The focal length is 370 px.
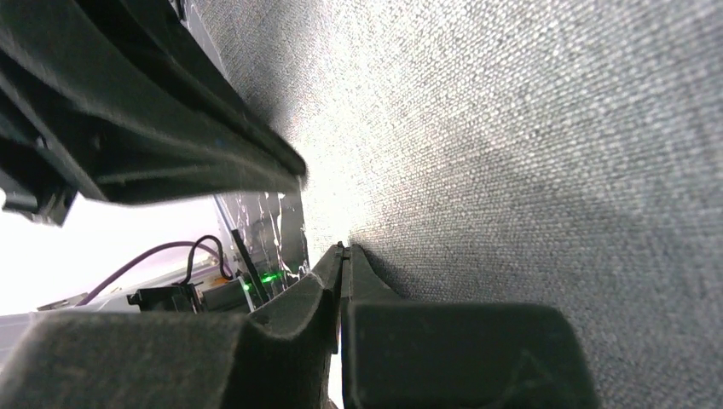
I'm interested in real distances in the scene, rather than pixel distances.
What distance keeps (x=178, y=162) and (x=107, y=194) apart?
3.2 centimetres

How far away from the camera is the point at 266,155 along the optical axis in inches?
6.16

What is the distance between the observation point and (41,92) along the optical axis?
3.85 inches

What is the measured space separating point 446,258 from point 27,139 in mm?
126

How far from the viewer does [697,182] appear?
47 mm

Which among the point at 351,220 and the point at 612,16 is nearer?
the point at 612,16

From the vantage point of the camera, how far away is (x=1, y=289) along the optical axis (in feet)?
1.897

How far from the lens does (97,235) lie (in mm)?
619

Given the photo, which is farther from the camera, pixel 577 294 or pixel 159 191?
pixel 159 191

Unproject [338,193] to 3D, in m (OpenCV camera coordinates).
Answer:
(-0.009, -0.006, 0.146)

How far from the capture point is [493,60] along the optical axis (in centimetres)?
6.8

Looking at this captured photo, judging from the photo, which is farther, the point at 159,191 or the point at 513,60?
the point at 159,191

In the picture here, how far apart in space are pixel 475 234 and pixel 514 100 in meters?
0.033

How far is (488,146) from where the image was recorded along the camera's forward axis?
0.076 m

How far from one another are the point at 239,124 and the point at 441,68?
0.307ft

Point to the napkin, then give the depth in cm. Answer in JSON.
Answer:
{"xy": [529, 136], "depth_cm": 6.7}

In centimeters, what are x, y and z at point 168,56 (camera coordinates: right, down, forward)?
(-6.4, -5.0, 12.1)

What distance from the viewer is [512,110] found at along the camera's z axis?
68 mm
